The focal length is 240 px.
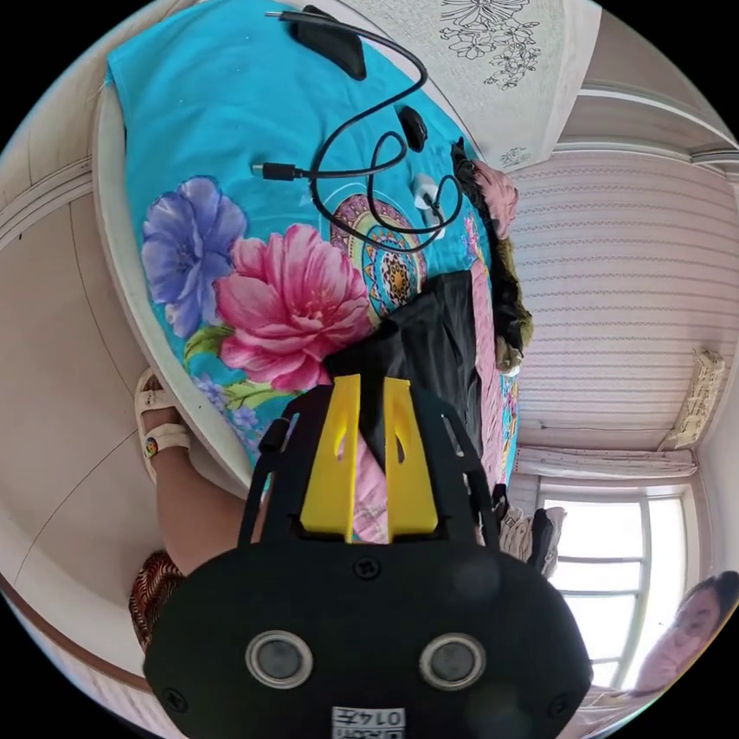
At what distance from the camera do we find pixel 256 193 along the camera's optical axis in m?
0.157

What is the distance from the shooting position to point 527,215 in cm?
157.1

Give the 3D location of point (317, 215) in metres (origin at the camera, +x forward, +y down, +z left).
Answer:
(0.203, -0.144, 0.050)

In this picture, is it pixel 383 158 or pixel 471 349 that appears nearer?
pixel 383 158

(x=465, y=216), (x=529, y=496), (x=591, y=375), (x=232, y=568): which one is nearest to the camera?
(x=232, y=568)

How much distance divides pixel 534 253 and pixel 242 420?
241.3 centimetres

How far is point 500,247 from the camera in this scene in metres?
1.056

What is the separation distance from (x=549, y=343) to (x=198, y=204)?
2.715 meters

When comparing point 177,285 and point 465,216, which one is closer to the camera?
point 177,285

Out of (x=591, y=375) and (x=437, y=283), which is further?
(x=591, y=375)

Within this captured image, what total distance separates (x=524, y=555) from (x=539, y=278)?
2139 millimetres

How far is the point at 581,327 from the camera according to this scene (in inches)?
69.05

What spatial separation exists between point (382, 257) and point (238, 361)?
0.194 meters

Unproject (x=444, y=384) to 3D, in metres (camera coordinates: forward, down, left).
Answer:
(0.343, 0.022, -0.108)

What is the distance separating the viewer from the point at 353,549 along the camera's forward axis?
0.049 metres

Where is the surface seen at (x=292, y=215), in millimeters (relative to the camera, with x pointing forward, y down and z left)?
(183, -134, 68)

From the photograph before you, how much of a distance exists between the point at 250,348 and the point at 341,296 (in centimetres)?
9.4

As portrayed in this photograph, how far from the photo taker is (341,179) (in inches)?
8.87

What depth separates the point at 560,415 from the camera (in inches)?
91.33

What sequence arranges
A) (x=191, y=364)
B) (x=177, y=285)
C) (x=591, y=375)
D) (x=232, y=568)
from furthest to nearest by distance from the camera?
(x=591, y=375), (x=191, y=364), (x=177, y=285), (x=232, y=568)

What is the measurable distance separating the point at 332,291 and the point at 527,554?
4.776 feet

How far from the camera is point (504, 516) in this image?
3.549ft

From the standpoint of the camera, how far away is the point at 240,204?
0.150m
